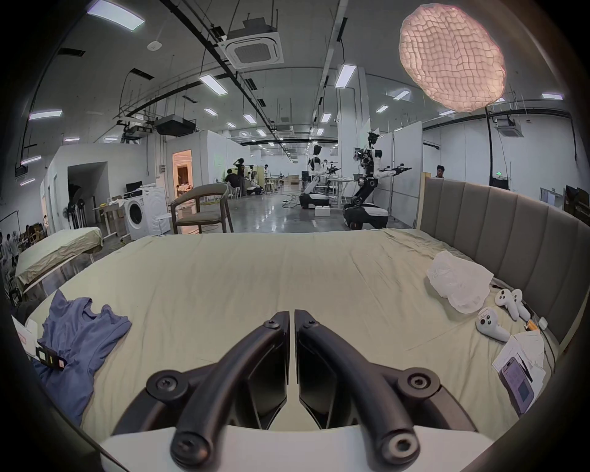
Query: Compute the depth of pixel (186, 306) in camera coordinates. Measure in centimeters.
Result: 38.8 cm
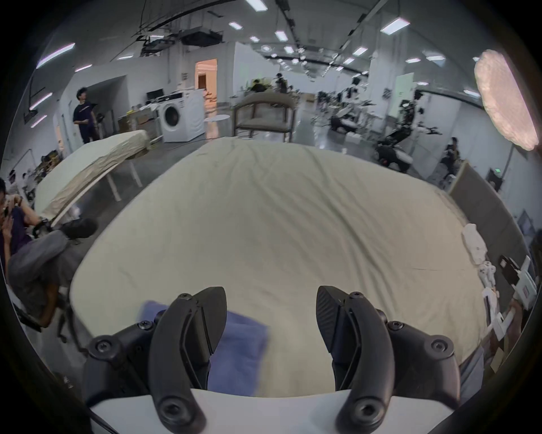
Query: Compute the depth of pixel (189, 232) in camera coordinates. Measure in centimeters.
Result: 41.2 cm
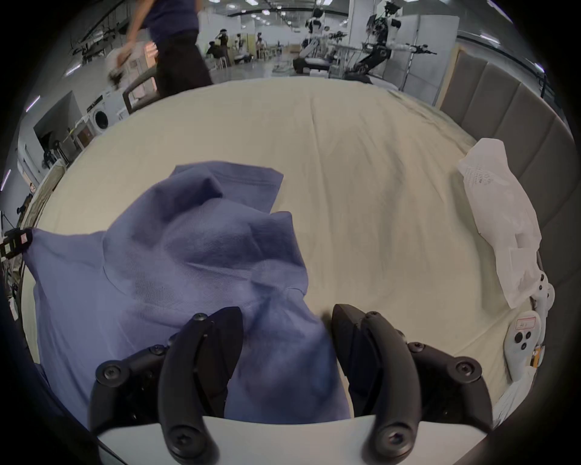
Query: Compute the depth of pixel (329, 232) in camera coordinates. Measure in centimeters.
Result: 12.9 cm
